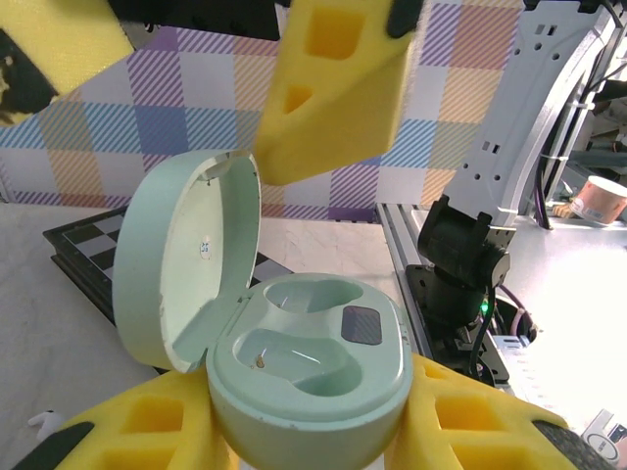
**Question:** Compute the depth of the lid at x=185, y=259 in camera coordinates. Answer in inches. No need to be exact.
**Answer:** around 3 in

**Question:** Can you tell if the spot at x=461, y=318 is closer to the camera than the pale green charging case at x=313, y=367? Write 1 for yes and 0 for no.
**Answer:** 0

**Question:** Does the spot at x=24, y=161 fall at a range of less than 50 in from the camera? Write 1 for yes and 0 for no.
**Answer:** 1

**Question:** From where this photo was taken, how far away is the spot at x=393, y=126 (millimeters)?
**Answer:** around 87 mm

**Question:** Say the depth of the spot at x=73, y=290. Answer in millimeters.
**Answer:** around 480 mm

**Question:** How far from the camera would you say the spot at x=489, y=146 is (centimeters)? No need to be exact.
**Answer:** around 36 cm

